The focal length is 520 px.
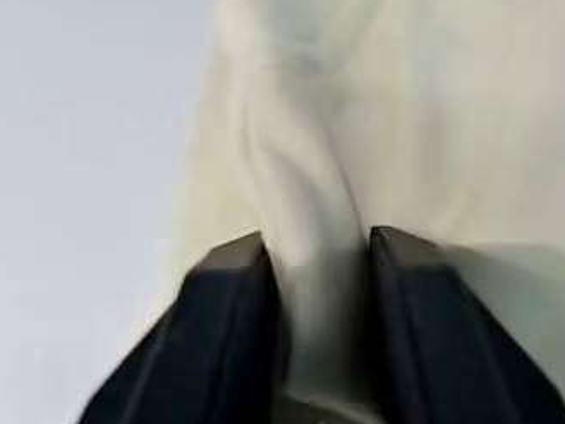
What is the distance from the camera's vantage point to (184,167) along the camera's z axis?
108mm

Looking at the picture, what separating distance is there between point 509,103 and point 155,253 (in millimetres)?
77

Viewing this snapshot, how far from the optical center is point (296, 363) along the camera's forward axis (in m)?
0.081

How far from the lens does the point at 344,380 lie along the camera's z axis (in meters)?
0.081

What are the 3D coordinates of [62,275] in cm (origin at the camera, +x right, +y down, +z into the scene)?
(-4.1, 1.2, 10.7)

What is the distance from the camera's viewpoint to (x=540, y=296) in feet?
0.282

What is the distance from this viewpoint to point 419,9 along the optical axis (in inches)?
4.85

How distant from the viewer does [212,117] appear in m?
0.114

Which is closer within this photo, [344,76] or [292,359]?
[292,359]

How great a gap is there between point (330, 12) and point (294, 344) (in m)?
0.084

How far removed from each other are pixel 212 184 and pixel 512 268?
0.193 ft

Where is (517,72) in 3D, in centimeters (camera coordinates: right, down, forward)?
(5.1, -3.1, 10.8)

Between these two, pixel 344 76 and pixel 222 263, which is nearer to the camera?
pixel 222 263

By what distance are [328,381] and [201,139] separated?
0.057 m

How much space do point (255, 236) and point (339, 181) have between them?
2.2cm

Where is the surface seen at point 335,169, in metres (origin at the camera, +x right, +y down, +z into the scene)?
(0.010, -0.008, 0.099)

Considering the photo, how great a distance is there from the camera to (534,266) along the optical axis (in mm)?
88

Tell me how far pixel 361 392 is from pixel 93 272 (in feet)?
0.182

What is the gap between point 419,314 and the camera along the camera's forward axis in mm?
63

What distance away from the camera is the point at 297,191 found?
0.095 meters
